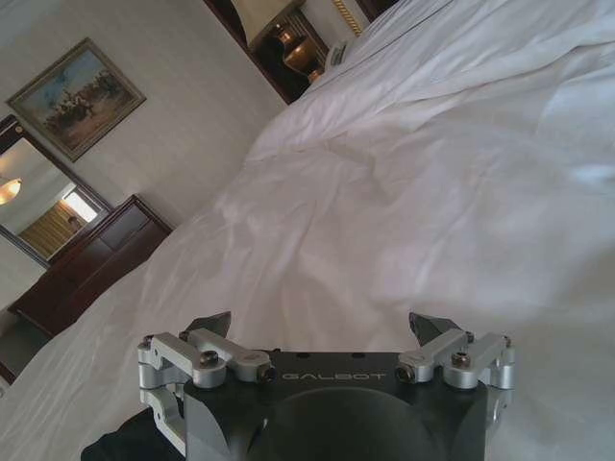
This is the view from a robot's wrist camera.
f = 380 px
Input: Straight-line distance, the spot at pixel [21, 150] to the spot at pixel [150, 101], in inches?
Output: 41.0
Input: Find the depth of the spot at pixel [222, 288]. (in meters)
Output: 0.522
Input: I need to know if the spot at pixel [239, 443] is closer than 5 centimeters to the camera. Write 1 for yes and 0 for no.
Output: 0
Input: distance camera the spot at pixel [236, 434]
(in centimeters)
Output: 9.7
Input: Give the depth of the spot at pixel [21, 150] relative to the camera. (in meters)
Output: 2.873
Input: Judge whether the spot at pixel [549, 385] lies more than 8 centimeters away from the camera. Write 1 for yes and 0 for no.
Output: 1
